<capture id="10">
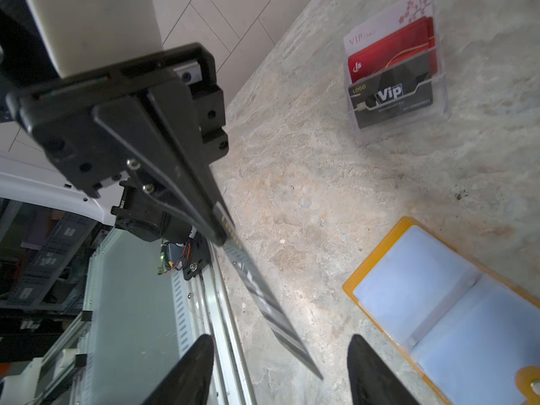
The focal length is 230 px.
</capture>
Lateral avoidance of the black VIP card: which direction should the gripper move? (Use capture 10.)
left

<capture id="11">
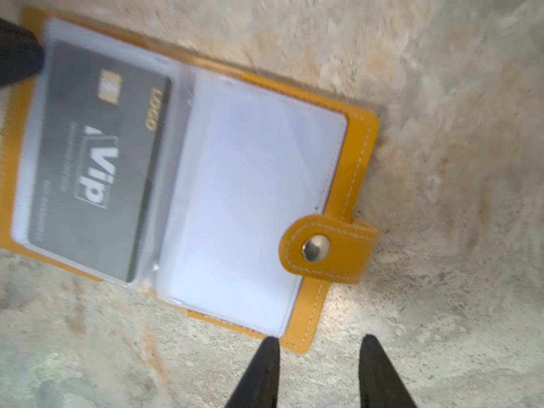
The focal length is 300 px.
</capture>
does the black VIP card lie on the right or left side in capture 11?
left

